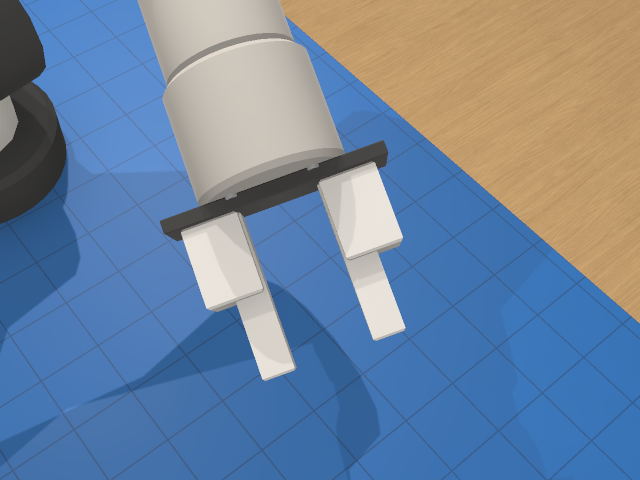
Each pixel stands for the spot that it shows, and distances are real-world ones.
The segment joining pixel (29,120) and pixel (302,165) has a length of 25.2 cm.
With pixel (302,165) set to zero depth, pixel (29,120) sits at 18.1 cm.
The camera is separated from pixel (168,92) by 32.3 cm.
